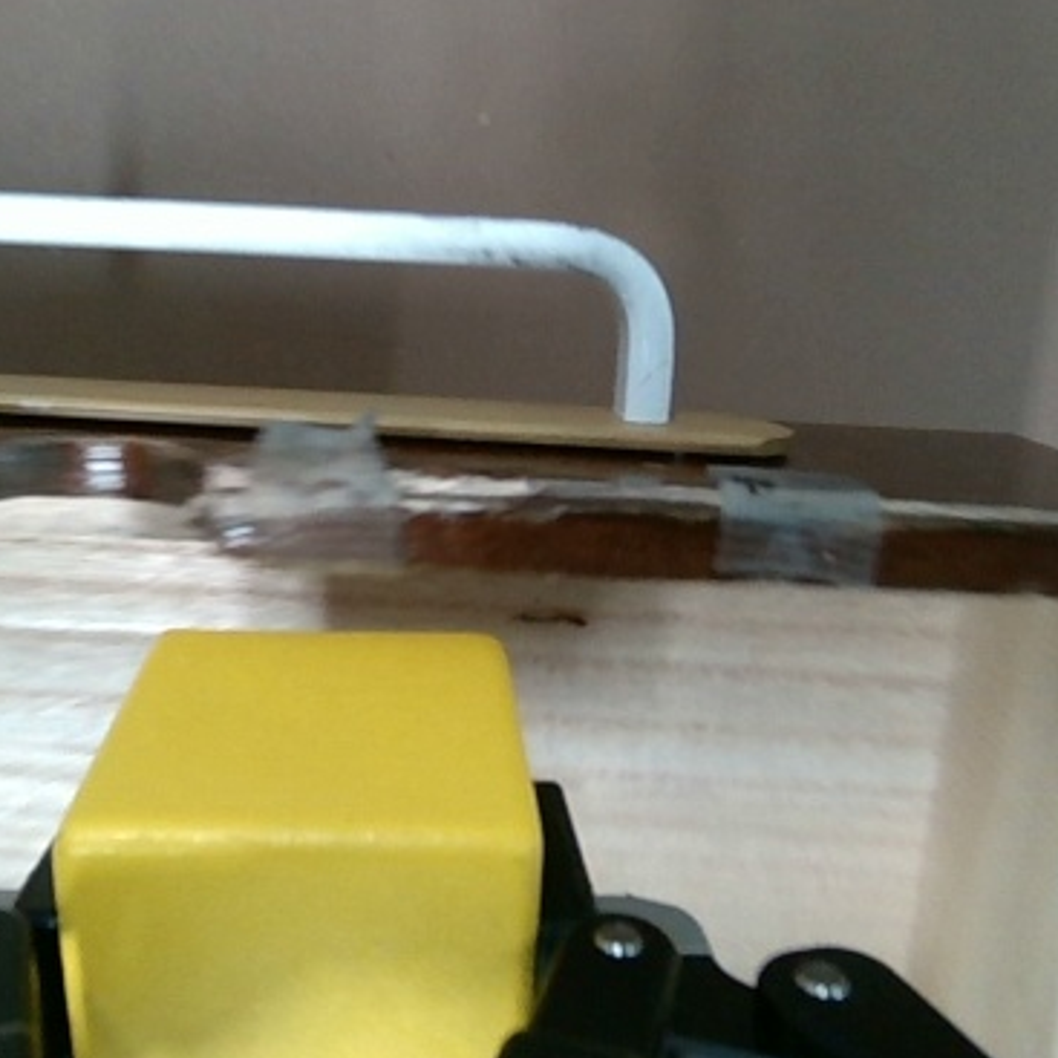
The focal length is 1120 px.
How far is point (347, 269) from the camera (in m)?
0.324
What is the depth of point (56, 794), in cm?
23.3
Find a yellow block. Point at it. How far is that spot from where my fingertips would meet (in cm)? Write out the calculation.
Where the fingertips would meet: pixel (331, 843), depth ≈ 16.4 cm
Yellow block: pixel (298, 848), depth ≈ 11.2 cm
Forward = object depth − fingertip depth = 11.2 − 16.4 = -5.2 cm
Right of the fingertips ≈ 0.0 cm
Down from the fingertips ≈ -1.8 cm
Total distance = √(forward² + right² + down²) = √((-5.2)² + 0.0² + (-1.8)²) = 5.5 cm
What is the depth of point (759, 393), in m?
0.325
